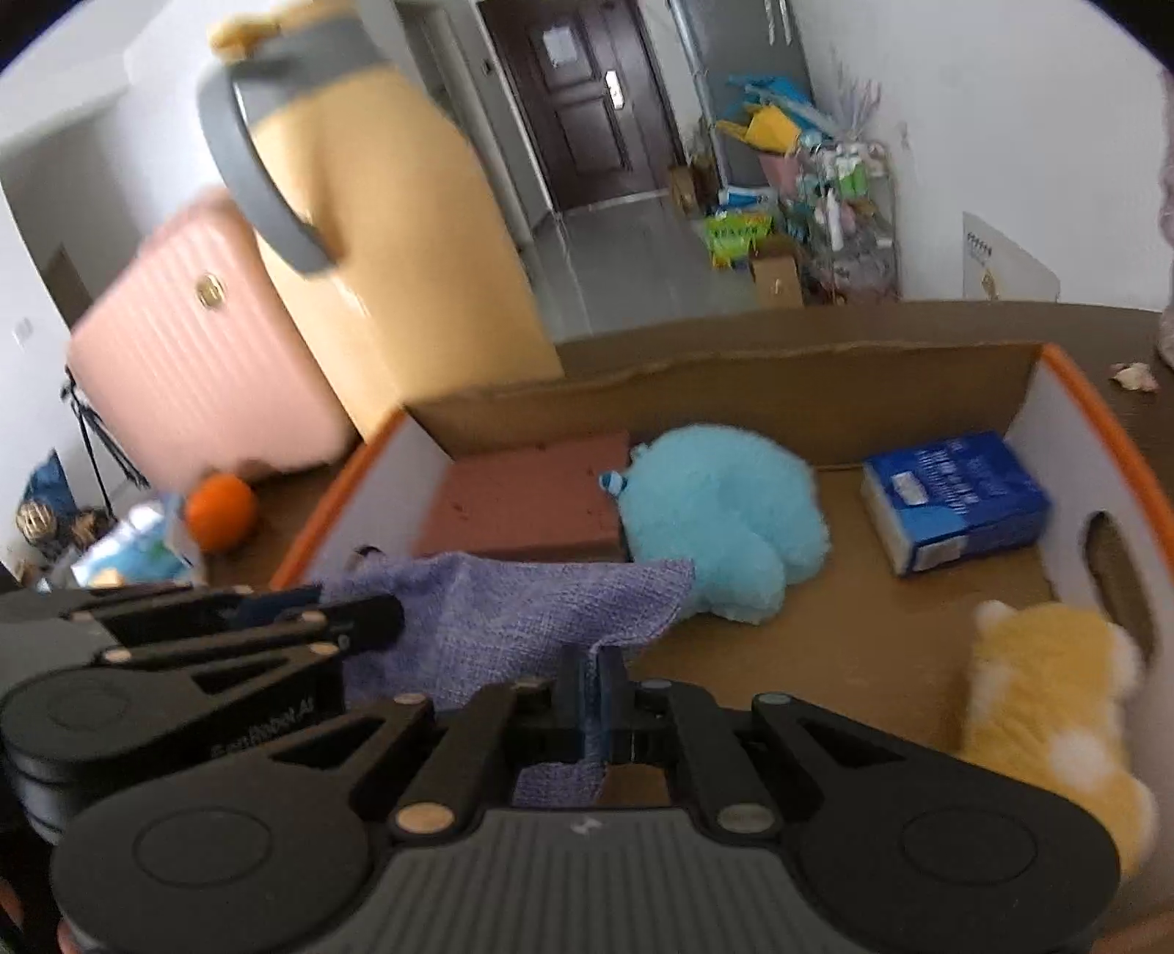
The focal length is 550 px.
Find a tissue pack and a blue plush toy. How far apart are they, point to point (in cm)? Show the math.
Tissue pack: pixel (954, 499), depth ≈ 18.5 cm
Blue plush toy: pixel (723, 514), depth ≈ 20.3 cm
Difference across the image ≈ 9.7 cm
Depth difference = 20.3 − 18.5 = 1.8 cm
Straight-line distance = √(difference across the image² + depth difference²) = √(9.7² + 1.8²) = 9.9 cm
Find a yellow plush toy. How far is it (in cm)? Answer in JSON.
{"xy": [1041, 704], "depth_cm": 10.3}
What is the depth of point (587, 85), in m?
3.201
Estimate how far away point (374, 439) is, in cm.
25.9
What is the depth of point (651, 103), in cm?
323.2
